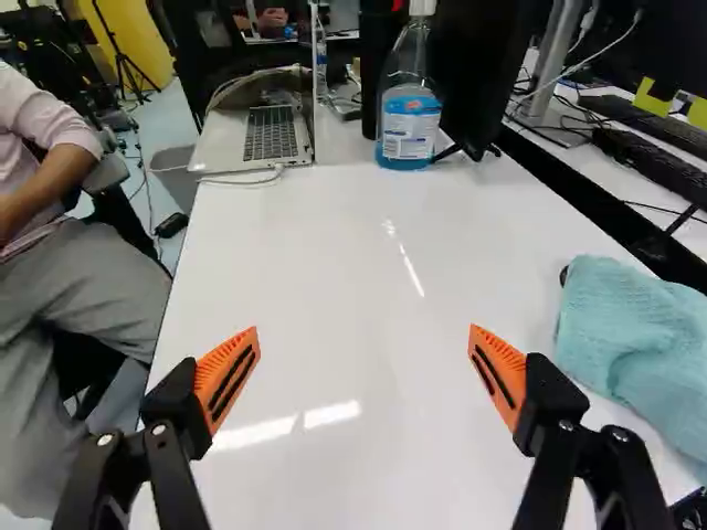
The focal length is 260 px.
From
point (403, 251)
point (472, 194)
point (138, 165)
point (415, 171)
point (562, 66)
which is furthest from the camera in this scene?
point (138, 165)

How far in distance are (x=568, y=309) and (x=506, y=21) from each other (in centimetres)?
36.5

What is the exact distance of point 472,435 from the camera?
0.21 meters

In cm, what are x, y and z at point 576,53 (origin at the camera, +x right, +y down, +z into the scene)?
(48.9, -50.8, 58.5)

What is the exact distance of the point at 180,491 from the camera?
8.4 centimetres

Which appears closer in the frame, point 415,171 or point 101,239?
point 415,171

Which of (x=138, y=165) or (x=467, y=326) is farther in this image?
(x=138, y=165)

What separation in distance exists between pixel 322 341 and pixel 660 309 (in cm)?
34.1

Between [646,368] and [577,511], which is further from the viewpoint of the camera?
[646,368]

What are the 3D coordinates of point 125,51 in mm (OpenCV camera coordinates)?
(-2564, -2417, 2733)

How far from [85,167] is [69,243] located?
6.59 inches

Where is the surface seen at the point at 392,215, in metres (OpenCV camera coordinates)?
(0.046, -0.091, 0.407)

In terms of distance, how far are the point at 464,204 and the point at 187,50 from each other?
4.293ft

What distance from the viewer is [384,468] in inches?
7.82

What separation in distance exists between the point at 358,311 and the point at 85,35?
4173 millimetres

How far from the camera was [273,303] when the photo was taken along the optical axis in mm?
296

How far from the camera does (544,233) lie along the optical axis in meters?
0.38

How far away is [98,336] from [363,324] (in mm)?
596

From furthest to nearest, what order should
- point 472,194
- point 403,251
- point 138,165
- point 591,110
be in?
point 138,165, point 591,110, point 472,194, point 403,251

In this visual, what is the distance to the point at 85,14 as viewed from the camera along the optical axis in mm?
2346

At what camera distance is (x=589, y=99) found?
0.72 m

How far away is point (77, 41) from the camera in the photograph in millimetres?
2069

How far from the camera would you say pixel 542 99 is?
612 millimetres
